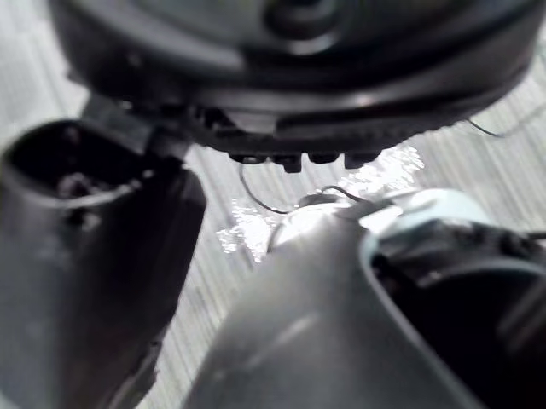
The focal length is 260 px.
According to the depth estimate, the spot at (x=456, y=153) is 0.675 m from the camera.
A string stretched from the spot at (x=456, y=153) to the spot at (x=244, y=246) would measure 0.608 m.
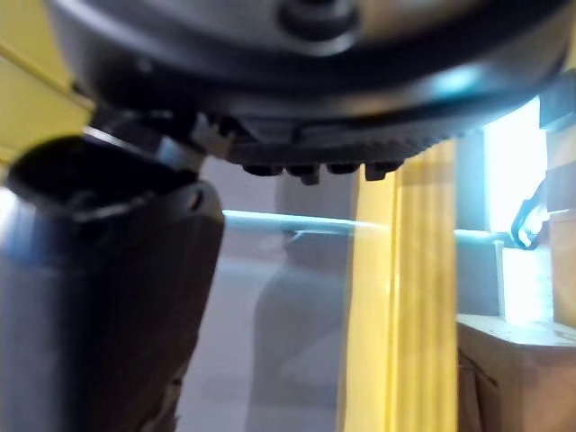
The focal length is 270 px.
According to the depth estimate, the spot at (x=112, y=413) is 0.056 m from the camera.
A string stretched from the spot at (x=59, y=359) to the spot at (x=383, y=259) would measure 0.205 m.
